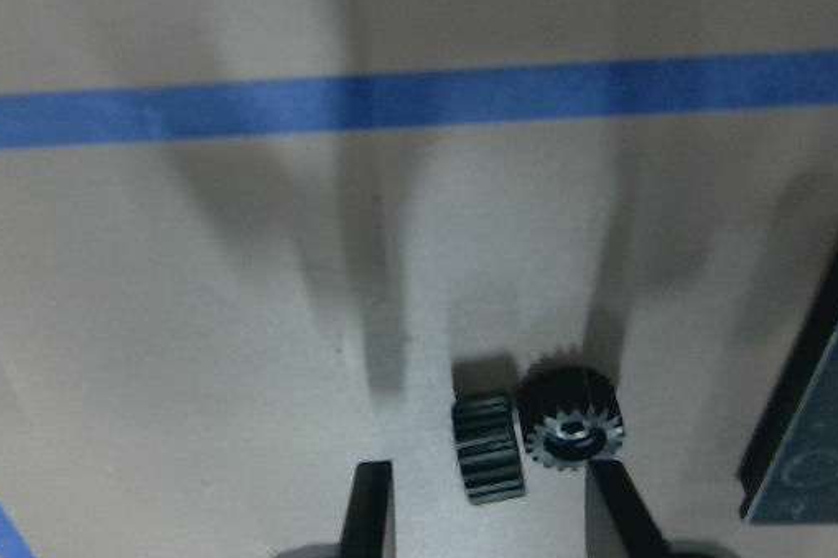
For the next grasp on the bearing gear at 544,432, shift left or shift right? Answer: Right
